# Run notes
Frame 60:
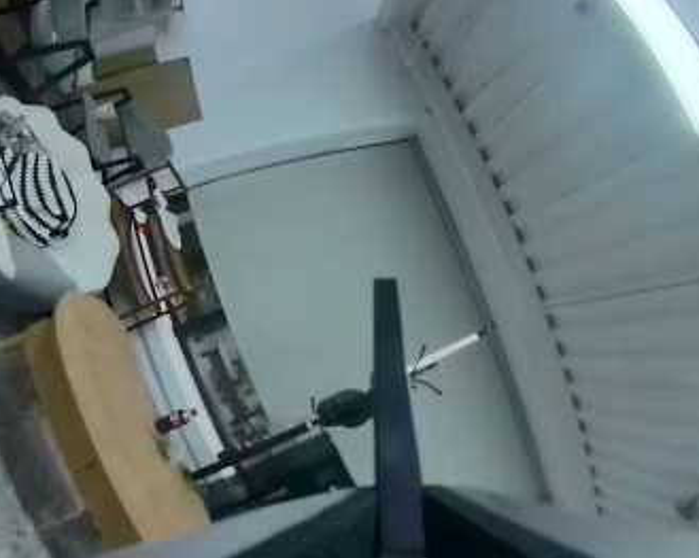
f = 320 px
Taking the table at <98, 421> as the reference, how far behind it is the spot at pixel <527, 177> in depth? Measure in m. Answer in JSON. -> {"result_m": 1.29}
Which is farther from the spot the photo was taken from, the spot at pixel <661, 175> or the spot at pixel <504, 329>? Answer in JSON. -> {"result": "spot at pixel <504, 329>"}
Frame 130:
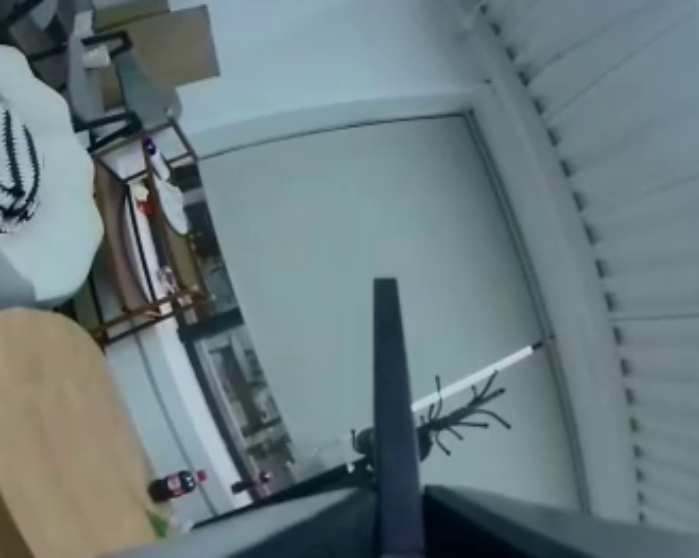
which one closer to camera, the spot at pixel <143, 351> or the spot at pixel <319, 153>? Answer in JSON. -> {"result": "spot at pixel <143, 351>"}
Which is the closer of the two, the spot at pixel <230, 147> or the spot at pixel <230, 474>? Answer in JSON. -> {"result": "spot at pixel <230, 474>"}
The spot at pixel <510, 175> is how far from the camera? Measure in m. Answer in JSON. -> {"result_m": 1.95}
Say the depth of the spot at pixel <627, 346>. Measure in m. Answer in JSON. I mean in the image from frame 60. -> {"result_m": 1.55}
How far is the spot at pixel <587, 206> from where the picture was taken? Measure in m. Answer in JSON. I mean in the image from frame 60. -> {"result_m": 1.63}
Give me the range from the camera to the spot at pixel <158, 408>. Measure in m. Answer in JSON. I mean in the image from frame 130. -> {"result_m": 1.27}
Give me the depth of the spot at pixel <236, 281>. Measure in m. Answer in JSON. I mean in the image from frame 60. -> {"result_m": 2.03}
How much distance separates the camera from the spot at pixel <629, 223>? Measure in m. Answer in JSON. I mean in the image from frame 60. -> {"result_m": 1.39}
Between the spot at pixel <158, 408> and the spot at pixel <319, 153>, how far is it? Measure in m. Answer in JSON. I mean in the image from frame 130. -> {"result_m": 1.55}
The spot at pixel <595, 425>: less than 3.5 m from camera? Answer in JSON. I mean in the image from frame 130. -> {"result": true}
